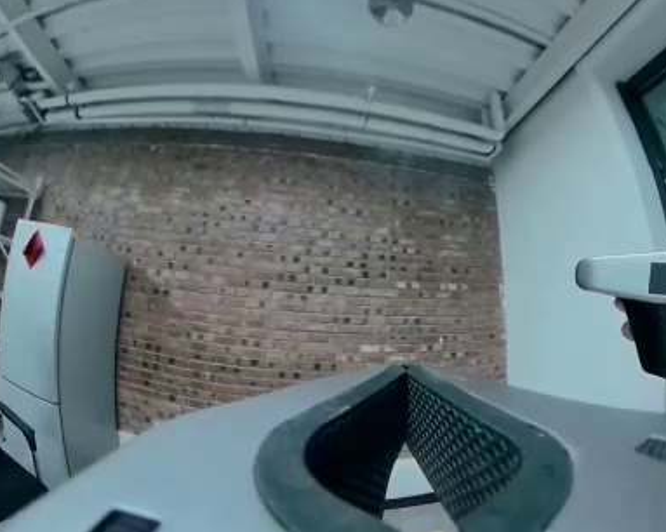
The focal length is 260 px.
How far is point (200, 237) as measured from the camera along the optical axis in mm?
1651

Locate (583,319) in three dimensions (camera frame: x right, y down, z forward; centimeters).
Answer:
(124.3, 31.4, 94.8)

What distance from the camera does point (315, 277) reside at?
1.625 meters

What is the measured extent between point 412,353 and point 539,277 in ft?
3.067

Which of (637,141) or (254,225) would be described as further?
(254,225)

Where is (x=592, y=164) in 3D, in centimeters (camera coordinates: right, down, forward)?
(129.9, -51.1, 85.9)

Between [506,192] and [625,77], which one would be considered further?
[506,192]

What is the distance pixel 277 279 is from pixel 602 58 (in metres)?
2.272

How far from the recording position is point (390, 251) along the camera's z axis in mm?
1663

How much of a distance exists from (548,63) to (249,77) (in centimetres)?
187.4

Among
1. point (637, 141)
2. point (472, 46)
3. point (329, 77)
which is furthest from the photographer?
point (329, 77)

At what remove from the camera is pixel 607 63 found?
2.146 ft

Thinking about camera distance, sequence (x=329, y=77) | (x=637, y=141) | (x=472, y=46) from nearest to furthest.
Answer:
(x=637, y=141)
(x=472, y=46)
(x=329, y=77)

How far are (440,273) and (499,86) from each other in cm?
143.6

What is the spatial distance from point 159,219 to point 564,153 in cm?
257.6

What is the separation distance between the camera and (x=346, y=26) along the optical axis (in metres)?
1.182

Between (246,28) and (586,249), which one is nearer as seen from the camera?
(586,249)

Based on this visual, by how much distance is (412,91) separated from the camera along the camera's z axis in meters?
1.591

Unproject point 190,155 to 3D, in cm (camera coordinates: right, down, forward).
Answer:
(-104.6, -75.0, 175.0)

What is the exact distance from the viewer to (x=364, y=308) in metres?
1.597

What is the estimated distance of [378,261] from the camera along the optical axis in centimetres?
165.1

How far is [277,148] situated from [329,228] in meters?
0.702

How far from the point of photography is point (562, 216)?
109.5 cm
